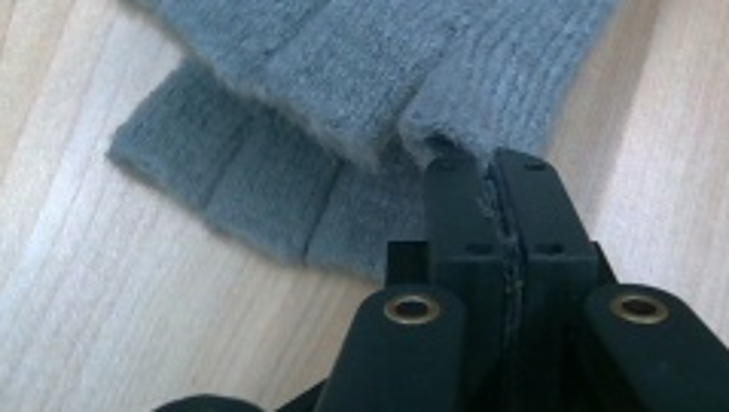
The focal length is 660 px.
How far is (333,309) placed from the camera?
0.14 meters

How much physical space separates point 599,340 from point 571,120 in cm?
9.8

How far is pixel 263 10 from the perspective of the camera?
15.6 centimetres

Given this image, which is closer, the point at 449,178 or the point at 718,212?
the point at 449,178

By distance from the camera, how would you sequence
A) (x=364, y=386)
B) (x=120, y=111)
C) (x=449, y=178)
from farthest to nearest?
(x=120, y=111) > (x=449, y=178) > (x=364, y=386)

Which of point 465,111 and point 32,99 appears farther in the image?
point 32,99

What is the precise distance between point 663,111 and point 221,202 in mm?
109

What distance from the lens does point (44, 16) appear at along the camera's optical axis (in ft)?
0.55

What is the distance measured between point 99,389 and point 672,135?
0.465ft

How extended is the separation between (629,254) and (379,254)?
5.8cm

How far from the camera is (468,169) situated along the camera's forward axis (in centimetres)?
12.1

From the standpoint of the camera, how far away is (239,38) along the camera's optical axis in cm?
15.2

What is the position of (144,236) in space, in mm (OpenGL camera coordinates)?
(-47, -7, -150)

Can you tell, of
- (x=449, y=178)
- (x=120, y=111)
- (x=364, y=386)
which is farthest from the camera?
(x=120, y=111)

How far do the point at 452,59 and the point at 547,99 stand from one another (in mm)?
25

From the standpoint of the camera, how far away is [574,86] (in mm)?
161

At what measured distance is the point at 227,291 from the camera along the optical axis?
146 mm

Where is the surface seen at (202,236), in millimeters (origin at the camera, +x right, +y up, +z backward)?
(-35, -7, -150)

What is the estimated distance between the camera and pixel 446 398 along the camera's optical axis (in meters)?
0.06

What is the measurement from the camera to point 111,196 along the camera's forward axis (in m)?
0.15

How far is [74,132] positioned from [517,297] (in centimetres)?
11.5

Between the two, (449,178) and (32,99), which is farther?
(32,99)

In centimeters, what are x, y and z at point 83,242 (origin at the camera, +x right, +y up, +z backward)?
(-6.0, -0.8, -15.0)
